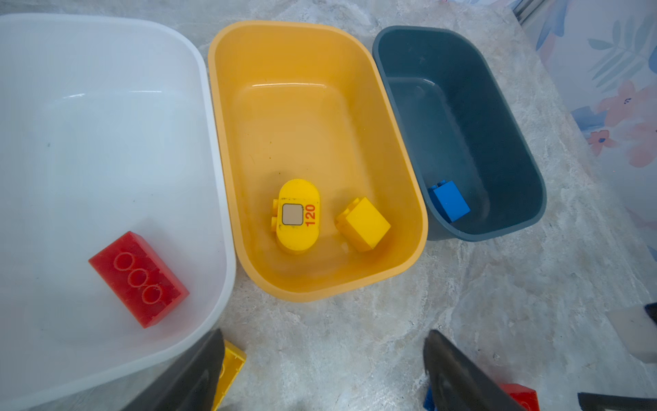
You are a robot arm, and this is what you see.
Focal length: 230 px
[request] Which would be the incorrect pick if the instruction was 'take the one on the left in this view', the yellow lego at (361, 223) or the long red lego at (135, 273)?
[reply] The yellow lego.
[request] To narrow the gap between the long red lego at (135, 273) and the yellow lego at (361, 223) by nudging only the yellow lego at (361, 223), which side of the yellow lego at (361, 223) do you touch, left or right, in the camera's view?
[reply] Right.
